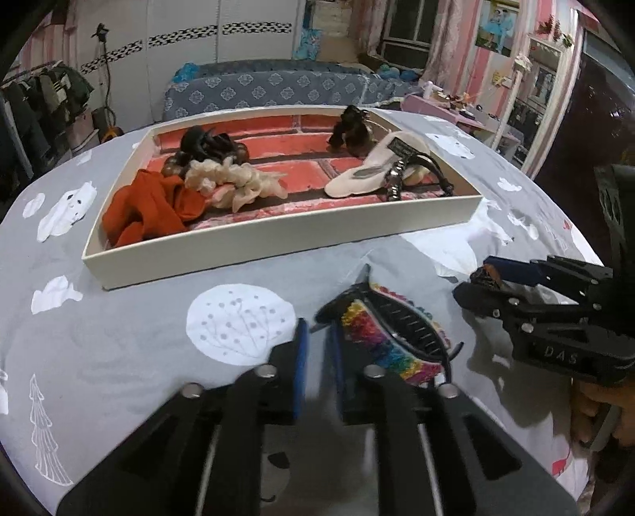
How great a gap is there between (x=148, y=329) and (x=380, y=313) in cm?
13.1

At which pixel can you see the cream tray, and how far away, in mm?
[278, 242], 150 mm

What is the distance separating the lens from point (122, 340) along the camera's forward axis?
4.13 inches

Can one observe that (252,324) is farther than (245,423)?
Yes

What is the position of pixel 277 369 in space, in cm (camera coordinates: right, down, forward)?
(-1.4, 3.9, 8.0)

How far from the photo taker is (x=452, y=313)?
5.65 inches

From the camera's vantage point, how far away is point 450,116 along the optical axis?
4.107 ft

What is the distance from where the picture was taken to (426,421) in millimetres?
63

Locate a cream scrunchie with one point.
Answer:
(234, 183)

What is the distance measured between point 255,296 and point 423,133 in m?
0.420

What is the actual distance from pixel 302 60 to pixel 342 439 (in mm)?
3586

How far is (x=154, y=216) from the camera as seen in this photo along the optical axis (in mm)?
116

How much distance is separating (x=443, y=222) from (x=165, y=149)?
34.3 cm

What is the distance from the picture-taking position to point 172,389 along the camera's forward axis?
0.312 ft

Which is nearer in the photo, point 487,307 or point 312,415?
point 312,415

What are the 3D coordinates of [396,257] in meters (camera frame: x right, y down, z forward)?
(0.057, -0.003, 0.172)

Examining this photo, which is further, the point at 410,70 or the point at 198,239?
the point at 410,70

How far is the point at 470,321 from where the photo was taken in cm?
13.9

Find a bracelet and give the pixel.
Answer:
(395, 178)

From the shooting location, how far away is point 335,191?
0.206 metres

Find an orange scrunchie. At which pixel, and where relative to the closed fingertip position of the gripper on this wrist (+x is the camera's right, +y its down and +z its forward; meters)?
[147,206], offset (-0.099, -0.066, -0.016)
